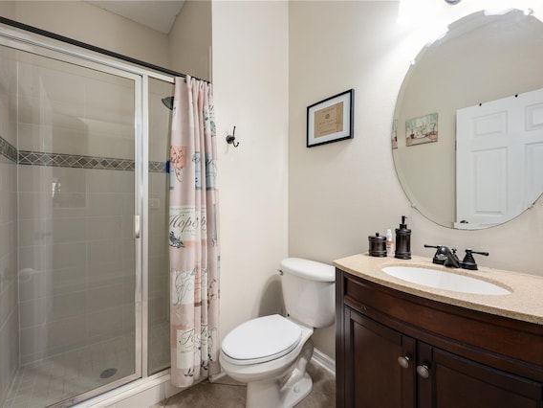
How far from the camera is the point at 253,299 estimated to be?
71.5 inches

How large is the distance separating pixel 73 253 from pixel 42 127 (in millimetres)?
841

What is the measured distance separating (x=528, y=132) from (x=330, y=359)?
64.7 inches

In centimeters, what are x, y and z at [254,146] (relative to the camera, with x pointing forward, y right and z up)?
(181, -13, 44)

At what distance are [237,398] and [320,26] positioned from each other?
252 centimetres

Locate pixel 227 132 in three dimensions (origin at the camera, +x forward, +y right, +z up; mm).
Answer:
(1672, -310, 495)

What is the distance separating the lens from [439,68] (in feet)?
3.90

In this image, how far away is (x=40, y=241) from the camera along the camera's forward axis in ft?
5.12

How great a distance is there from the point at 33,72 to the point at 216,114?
1.04 metres

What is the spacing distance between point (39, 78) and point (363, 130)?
6.44 feet

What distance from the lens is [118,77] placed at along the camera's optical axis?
142 centimetres

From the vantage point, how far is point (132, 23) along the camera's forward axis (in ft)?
7.60

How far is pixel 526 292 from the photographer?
772 mm

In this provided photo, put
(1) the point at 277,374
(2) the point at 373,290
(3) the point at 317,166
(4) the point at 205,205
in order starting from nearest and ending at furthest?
(2) the point at 373,290 < (1) the point at 277,374 < (4) the point at 205,205 < (3) the point at 317,166

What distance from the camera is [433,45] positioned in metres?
1.20

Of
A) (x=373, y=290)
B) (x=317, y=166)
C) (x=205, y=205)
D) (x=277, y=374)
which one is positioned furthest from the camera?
(x=317, y=166)

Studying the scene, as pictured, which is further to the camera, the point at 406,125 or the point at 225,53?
the point at 225,53

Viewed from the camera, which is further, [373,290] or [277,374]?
[277,374]

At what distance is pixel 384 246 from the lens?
4.14 feet

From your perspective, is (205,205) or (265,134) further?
(265,134)

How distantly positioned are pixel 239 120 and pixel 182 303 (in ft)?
4.11

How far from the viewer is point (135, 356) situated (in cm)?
146

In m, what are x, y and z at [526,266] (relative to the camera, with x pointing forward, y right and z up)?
(0.97, 1.00, -0.25)
